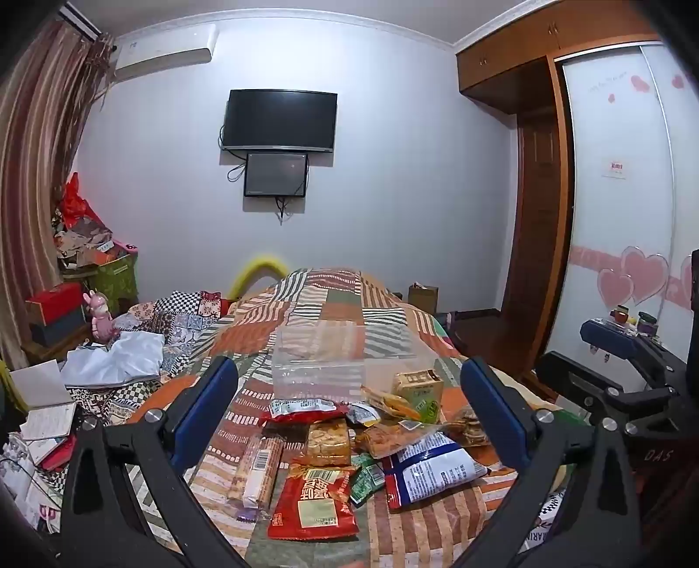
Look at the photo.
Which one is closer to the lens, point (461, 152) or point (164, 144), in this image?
Point (164, 144).

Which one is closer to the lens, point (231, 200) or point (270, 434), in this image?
Point (270, 434).

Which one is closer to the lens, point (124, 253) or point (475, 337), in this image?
Point (124, 253).

